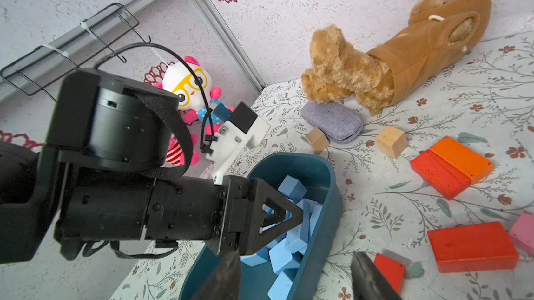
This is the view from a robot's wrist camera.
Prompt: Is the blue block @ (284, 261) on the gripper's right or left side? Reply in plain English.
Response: Horizontally, the blue block @ (284, 261) is offset from the gripper to the left.

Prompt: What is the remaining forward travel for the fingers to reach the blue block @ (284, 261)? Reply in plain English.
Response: The forward distance from the fingertips along the approach axis to the blue block @ (284, 261) is 0.116 m.

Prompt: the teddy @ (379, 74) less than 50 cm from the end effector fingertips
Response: yes

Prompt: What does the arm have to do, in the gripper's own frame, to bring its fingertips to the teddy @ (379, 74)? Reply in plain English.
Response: Measured from the fingertips in the end effector's frame, the teddy @ (379, 74) lies 0.124 m to the right, 0.032 m up and 0.272 m forward.

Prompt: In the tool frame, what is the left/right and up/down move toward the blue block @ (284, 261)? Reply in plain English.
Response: In the end effector's frame, pointing the fingers straight at the blue block @ (284, 261) calls for a shift of 0.016 m to the left and 0.155 m down.

